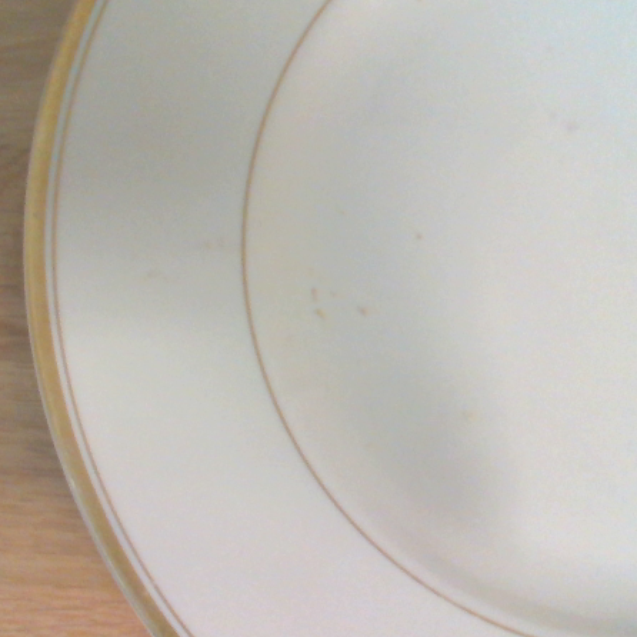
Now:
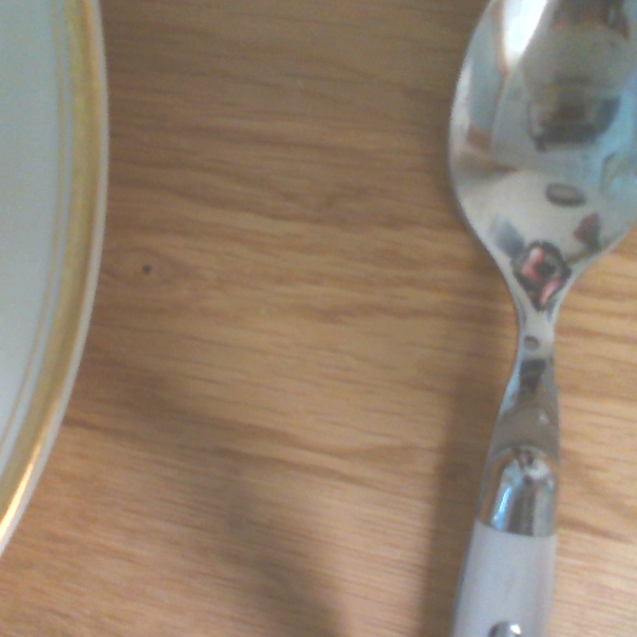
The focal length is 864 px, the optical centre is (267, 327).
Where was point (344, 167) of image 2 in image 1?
out of view
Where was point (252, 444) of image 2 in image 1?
out of view
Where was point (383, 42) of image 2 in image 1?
out of view
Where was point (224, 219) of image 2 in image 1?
out of view
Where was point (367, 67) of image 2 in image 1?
out of view
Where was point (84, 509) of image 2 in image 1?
out of view
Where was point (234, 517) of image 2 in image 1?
out of view
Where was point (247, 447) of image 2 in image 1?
out of view
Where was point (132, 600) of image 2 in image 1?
out of view
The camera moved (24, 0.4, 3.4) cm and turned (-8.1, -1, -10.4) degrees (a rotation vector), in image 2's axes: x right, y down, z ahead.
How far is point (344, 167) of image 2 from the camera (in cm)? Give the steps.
Match in image 1: out of view, so can't triangulate
Estimated depth ≈ 15.1 cm
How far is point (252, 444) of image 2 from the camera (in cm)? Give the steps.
Match in image 1: out of view, so can't triangulate
Estimated depth ≈ 15.4 cm
